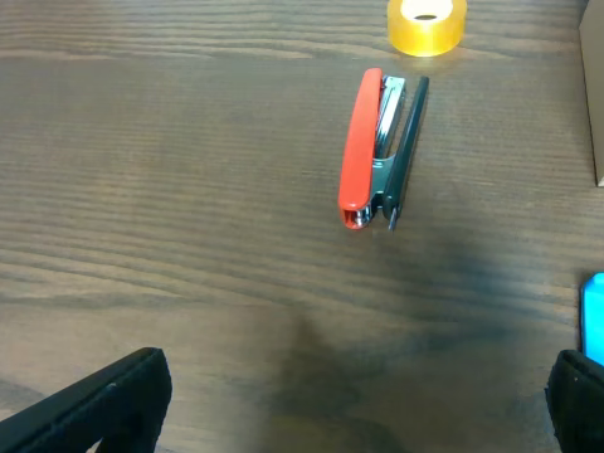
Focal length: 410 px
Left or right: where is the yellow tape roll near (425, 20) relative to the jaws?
Right
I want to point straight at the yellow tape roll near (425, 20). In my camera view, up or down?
Up
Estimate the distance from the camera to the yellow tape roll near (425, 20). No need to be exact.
10 inches
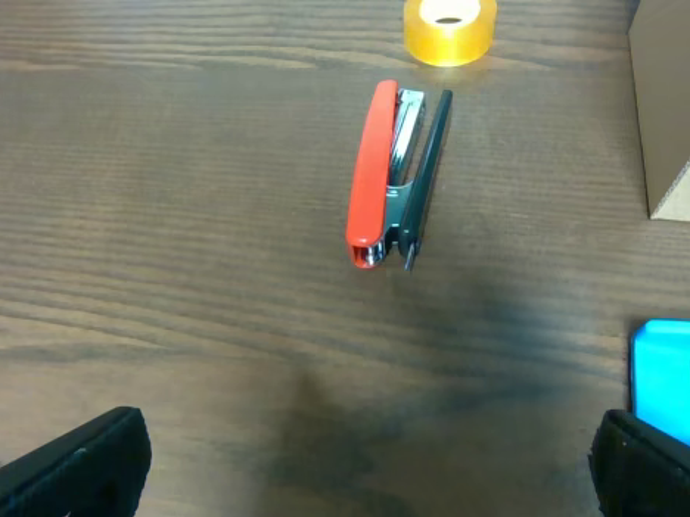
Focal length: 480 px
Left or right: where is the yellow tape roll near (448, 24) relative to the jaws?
Right
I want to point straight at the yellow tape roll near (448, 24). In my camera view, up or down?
Up
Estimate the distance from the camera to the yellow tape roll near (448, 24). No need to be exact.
10 inches
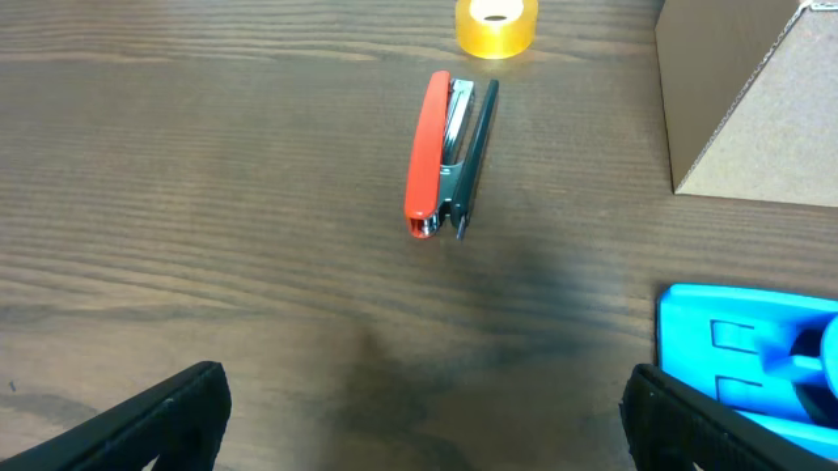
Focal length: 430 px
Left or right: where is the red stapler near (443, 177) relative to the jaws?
Right
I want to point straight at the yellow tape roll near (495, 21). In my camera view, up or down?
Up
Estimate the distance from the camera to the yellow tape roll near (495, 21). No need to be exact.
10 inches
